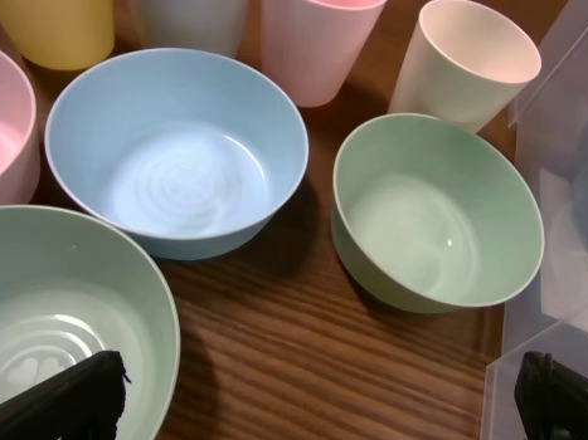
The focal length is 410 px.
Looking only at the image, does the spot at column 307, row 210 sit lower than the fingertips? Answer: No
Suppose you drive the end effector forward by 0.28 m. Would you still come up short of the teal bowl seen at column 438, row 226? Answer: No
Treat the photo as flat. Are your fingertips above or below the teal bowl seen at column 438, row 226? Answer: Below
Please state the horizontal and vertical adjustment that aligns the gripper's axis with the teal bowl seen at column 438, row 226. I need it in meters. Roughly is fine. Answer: Right 0.07 m, then down 0.04 m
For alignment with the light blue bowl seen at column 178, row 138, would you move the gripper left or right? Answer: Left
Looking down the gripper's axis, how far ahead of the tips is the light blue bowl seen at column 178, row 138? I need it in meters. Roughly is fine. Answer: 0.18 m
